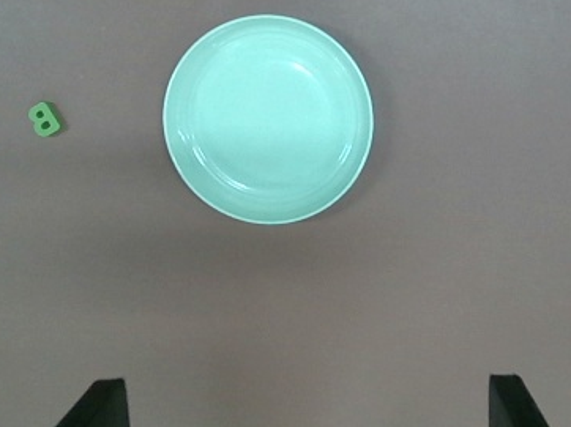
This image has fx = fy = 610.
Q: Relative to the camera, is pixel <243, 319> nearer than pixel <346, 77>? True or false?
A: False.
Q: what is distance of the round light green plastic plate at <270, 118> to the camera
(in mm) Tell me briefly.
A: From the lens, the round light green plastic plate at <270, 118> is about 595 millimetres away.
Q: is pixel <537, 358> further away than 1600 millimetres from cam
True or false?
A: False.
